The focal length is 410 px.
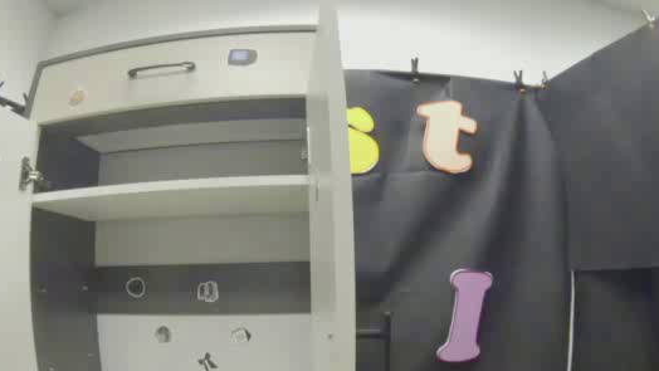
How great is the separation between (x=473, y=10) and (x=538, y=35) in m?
0.304

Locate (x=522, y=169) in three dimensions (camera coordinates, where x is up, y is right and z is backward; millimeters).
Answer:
(89, 596, -1151)

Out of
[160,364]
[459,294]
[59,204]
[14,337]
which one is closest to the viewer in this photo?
[14,337]

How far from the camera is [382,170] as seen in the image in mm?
1160

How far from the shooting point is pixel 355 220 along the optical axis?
3.618ft

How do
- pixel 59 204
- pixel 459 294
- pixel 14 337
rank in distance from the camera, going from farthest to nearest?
pixel 459 294, pixel 59 204, pixel 14 337

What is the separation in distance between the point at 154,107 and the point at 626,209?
109.1cm

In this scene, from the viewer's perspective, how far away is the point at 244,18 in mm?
1526

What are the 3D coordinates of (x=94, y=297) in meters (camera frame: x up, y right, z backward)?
(-0.251, -0.510, -0.731)

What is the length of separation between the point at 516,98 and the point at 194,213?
109.7 centimetres

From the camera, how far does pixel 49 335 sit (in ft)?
1.724

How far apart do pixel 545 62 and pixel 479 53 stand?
0.990 ft

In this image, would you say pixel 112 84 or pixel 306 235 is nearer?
pixel 112 84

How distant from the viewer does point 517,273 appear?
105.2 centimetres

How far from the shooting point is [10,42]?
126.8 centimetres

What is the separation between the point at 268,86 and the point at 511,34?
134.5cm

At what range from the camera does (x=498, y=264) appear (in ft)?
3.512

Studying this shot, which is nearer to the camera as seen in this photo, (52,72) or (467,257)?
(52,72)

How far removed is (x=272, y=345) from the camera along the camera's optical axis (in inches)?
29.85

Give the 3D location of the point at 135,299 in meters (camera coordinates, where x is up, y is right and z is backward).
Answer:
(-0.262, -0.417, -0.753)

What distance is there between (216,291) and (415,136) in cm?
76.8

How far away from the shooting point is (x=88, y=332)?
66.8 centimetres
